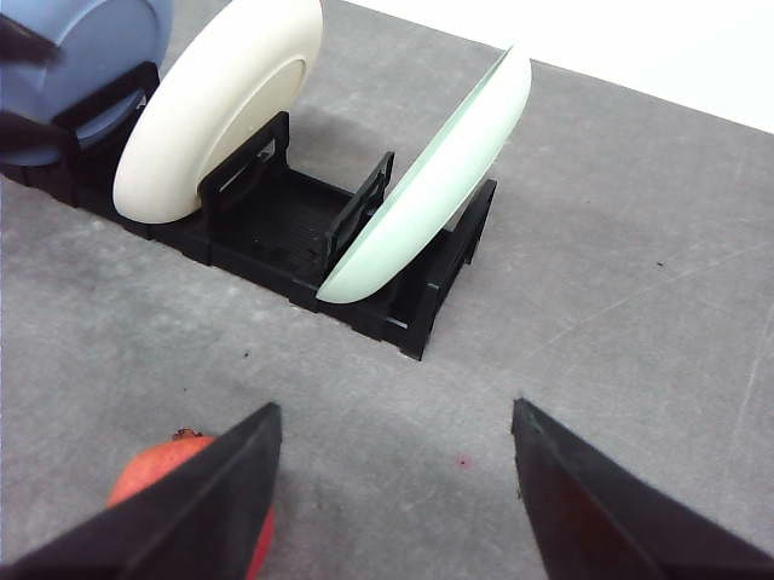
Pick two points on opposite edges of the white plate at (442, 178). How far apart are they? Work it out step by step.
Real size ≈ 16.3 cm
Edge pixels: (343, 302), (530, 66)
Size in the image = √((530 − 343)² + (302 − 66)²) = 301 px
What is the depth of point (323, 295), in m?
0.320
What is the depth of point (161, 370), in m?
0.354
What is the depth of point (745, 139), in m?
0.619
